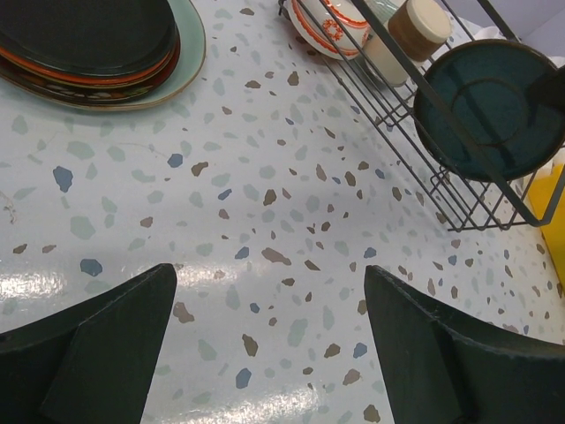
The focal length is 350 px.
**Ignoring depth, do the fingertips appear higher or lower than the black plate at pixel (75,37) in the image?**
lower

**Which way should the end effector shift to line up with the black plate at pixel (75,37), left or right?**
left

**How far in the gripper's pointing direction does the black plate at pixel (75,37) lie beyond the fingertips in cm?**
19.1

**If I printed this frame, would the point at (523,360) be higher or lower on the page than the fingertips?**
lower

